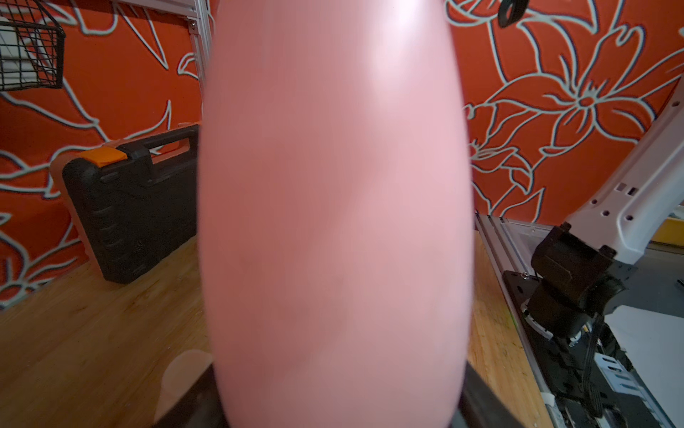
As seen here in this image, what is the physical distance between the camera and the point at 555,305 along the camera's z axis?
327mm

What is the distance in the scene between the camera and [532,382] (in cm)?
29.2

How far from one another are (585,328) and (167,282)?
2.132ft

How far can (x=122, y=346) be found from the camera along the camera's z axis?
11.62 inches

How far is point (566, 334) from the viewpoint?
0.330 m

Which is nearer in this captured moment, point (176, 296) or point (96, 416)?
point (96, 416)

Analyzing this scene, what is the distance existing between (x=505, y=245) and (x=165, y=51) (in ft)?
2.778

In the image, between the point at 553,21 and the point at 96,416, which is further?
the point at 553,21

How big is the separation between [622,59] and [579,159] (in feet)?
0.591

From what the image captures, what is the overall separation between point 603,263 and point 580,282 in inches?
1.29

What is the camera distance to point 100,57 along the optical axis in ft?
1.368

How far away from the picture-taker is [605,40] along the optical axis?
17.08 inches

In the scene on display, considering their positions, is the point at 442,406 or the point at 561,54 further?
the point at 561,54

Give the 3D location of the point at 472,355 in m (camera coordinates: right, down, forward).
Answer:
(0.166, 0.183, 0.315)

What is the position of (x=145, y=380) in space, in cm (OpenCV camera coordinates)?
(-22.4, 18.2, 26.7)

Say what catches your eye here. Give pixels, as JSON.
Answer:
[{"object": "pink bottle", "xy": [333, 223]}]

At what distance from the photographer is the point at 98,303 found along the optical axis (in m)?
0.342

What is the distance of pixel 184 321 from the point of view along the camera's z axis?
32.7 centimetres
